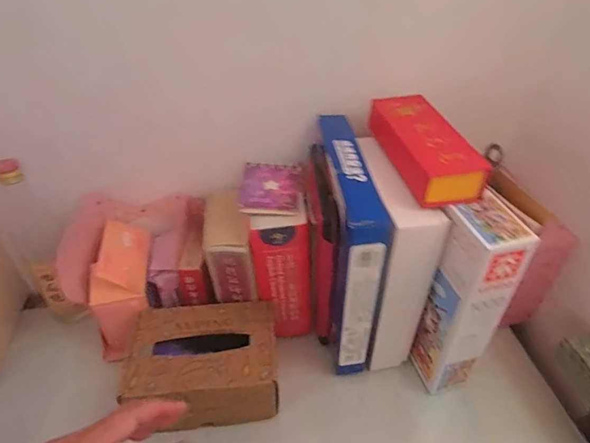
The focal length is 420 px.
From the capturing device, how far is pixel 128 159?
587 millimetres

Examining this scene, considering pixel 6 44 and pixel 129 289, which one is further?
pixel 129 289

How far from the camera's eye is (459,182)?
42.9 centimetres

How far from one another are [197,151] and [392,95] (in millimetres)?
278

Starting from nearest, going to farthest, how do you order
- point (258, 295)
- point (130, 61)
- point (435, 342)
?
1. point (130, 61)
2. point (435, 342)
3. point (258, 295)

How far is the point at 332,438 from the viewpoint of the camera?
54.3 centimetres

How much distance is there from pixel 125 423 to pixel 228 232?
246 millimetres

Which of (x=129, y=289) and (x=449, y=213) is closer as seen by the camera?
(x=449, y=213)

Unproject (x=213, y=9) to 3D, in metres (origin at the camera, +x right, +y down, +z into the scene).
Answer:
(-0.079, -0.205, 0.418)

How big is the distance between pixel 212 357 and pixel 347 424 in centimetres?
20.5

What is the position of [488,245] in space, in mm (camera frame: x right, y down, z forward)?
(186, 23, 392)

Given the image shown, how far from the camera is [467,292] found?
0.442m

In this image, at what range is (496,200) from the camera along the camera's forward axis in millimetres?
446

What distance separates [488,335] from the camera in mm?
497

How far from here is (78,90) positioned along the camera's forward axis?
1.617ft

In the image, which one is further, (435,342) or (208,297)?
(208,297)

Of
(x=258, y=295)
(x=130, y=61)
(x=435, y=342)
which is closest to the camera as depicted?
(x=130, y=61)

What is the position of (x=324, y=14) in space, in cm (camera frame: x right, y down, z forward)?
(3.2, -22.1, 45.2)

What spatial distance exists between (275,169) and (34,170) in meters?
0.316

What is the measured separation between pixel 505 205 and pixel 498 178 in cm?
3.2

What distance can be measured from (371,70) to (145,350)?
0.452 m

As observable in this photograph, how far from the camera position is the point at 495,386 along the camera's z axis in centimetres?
57.0

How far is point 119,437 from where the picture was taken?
350 mm
